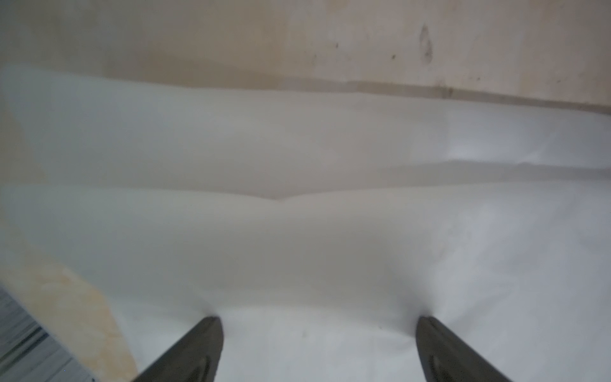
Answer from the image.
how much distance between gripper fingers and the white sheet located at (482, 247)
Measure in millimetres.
77mm.
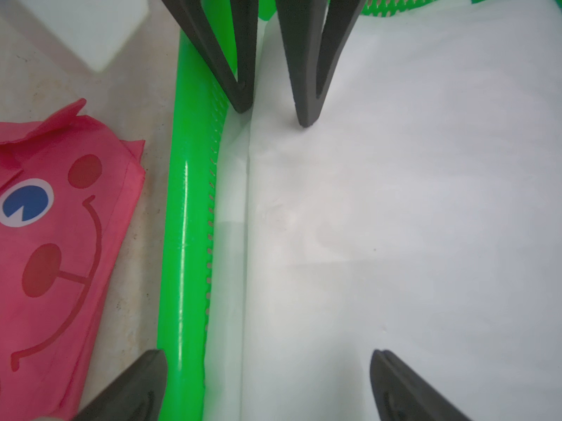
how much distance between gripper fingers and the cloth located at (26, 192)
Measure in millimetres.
251mm.
